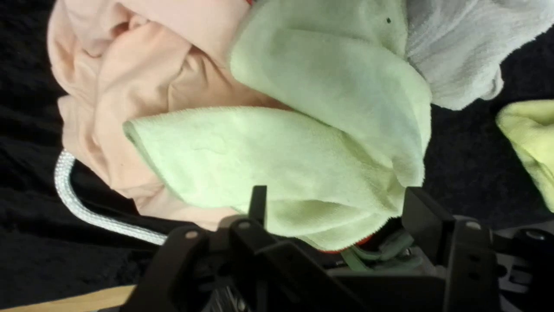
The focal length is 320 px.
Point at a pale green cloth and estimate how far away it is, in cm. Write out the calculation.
Position in the image: (333, 155)
Endpoints: (222, 206), (406, 37)
Size in the image = sqrt((406 - 222)^2 + (206 - 37)^2) = 250 px
Actual size ≈ 19.5 cm
Distance from the camera = focal length * actual size / size in the image = 320 * 19.5 / 250 = 25.0 cm
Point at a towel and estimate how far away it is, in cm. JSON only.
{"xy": [526, 117], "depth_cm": 29.7}
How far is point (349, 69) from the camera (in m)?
0.233
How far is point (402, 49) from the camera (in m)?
0.245
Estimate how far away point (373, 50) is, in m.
0.236
